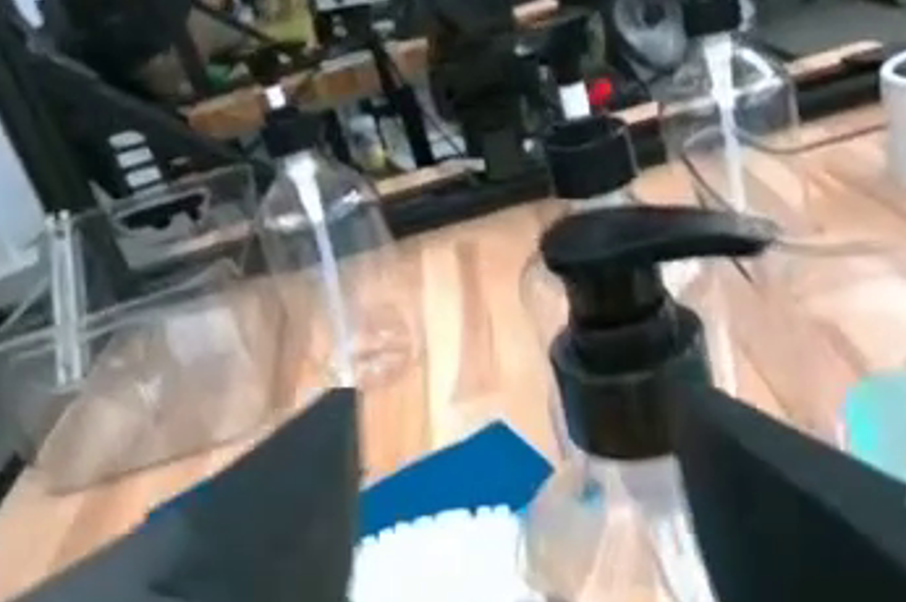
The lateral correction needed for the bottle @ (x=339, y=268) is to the left.
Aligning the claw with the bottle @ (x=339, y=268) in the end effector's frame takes 81 mm left and 109 mm down.
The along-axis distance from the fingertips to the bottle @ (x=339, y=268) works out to 374 mm.
